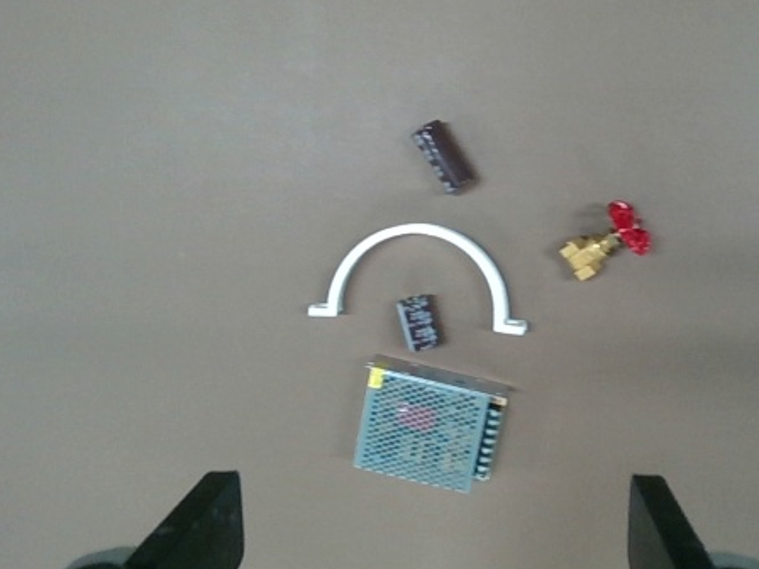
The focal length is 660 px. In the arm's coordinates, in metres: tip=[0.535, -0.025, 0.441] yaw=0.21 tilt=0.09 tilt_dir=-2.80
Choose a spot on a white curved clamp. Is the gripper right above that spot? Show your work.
White curved clamp: pixel (507, 324)
Spot straight below the gripper: (507, 281)
Error right in the picture ≈ 0.000 m
Error up in the picture ≈ -0.036 m
Picture right, in the arm's axes = (cos(yaw), sin(yaw)) = (cos(0.21), sin(0.21)) = (0.978, 0.208)
Picture up, in the arm's axes = (-sin(yaw), cos(yaw)) = (-0.208, 0.978)
Move = error right · picture right + error up · picture up = 0.000 · (0.978, 0.208) + (-0.036) · (-0.208, 0.978) = (0.007, -0.035) m
Target = tip + move = (0.535, -0.025) + (0.007, -0.035) = (0.542, -0.060) m
Length of the move = √(0.007² + (-0.035)²) = 0.036 m
Lined up (within 0.02 m)? 0.036 ≥ 0.02, so no
